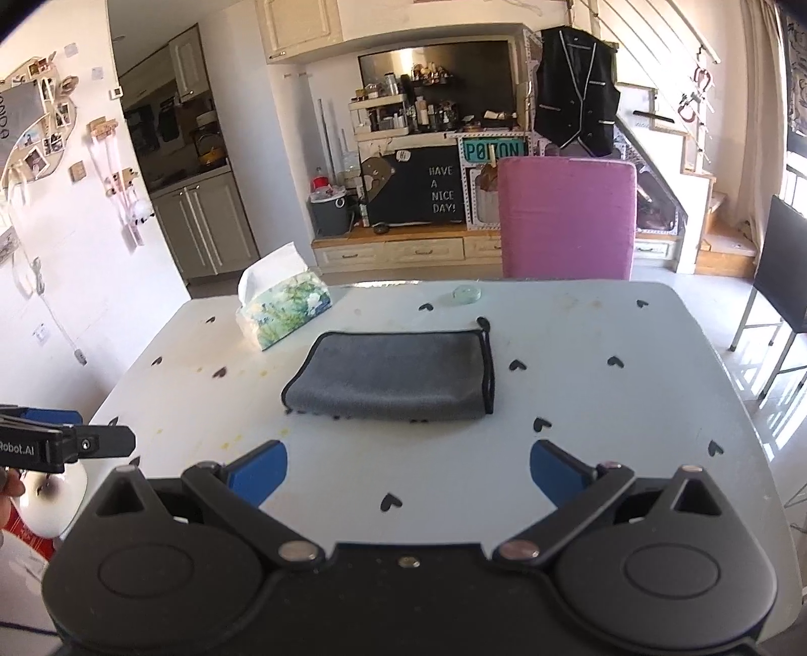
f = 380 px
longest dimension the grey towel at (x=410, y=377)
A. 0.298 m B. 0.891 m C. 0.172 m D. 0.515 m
A. 0.298 m

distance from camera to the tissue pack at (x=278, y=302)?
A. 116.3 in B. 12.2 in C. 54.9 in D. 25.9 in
D. 25.9 in

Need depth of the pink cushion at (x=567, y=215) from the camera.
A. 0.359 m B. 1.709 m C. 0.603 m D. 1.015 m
B. 1.709 m

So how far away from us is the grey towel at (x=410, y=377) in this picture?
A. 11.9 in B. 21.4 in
B. 21.4 in

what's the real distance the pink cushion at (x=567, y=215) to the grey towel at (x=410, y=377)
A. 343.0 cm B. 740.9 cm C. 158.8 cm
C. 158.8 cm

